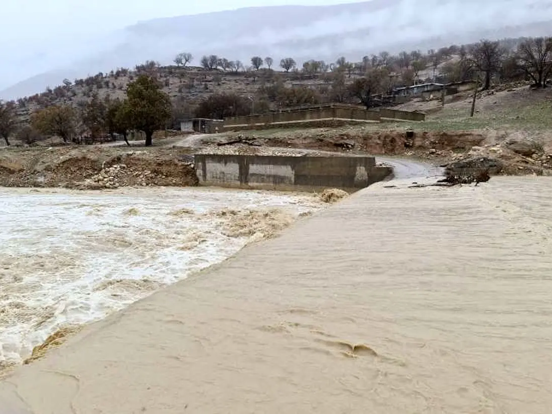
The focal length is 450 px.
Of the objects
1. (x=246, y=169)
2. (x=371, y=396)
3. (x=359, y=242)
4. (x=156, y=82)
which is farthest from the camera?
(x=156, y=82)

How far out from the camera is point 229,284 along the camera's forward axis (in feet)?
19.9

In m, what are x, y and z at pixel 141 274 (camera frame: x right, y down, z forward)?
(-2.33, 1.16, 7.89)

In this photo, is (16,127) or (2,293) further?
(16,127)

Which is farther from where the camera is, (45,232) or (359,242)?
(45,232)

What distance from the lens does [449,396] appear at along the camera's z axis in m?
3.03

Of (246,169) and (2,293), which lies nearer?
(2,293)

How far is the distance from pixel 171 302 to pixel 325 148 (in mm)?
24226

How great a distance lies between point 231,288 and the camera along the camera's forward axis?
5861 millimetres

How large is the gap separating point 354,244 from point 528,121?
25180 mm

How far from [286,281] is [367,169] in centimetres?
1551

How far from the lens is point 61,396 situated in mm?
3419

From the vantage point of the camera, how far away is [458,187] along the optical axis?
1498 cm

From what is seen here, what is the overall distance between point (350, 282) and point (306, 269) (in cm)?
93

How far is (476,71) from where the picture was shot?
6967 cm

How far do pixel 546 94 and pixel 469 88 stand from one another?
65.2 ft

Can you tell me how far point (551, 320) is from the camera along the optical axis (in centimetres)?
405

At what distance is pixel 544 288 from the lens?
4.83 meters

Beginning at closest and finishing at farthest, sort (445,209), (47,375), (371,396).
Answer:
(371,396) < (47,375) < (445,209)

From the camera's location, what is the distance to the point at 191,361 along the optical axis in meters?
3.84

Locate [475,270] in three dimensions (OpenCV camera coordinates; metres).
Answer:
(2.53, 0.80, 5.69)

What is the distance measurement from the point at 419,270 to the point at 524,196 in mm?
8090

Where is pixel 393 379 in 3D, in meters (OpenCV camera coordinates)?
(0.85, 1.26, 3.29)
